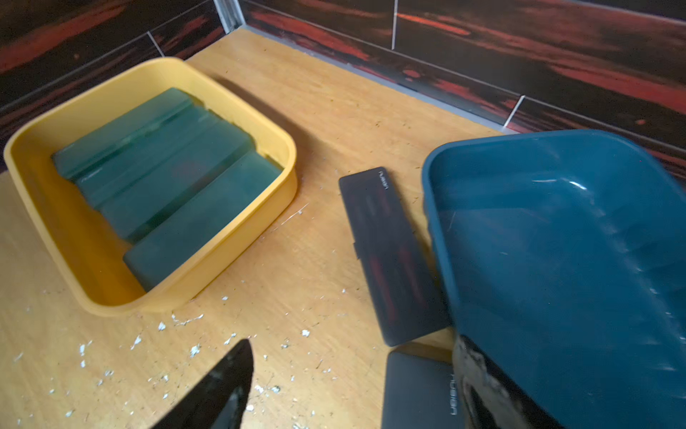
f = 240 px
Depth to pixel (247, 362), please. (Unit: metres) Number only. 0.092
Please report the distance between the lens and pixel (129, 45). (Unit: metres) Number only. 0.493
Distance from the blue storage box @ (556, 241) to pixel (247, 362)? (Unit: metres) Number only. 0.351
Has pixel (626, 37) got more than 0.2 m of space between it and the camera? yep
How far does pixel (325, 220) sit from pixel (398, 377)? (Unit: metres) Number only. 0.182
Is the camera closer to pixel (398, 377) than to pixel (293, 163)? yep
